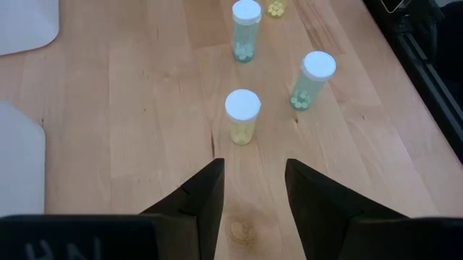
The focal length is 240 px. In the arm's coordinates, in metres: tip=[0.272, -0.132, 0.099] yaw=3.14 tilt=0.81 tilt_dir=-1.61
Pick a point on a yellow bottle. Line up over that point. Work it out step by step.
Yellow bottle: at (242, 115)
Going straight down, the gripper lands at: (241, 209)
Error right in the image ~ -0.002 m
Error up in the image ~ 0.059 m
Image right, in the arm's axes = (cos(yaw), sin(yaw)) = (cos(3.14), sin(3.14)) = (-1.000, 0.002)
Image up, in the arm's axes = (-sin(yaw), cos(yaw)) = (-0.002, -1.000)
Move = error right * image right + error up * image up = -0.002 * (-1.000, 0.002) + 0.059 * (-0.002, -1.000) = (0.002, -0.059) m
New position = tip + move = (0.272, -0.132) + (0.002, -0.059) = (0.274, -0.191) m
Distance to move = sqrt(0.002**2 + (-0.059)**2) = 0.059 m
Lined up before moving (within 0.02 m)? 0.059 >= 0.02, so no
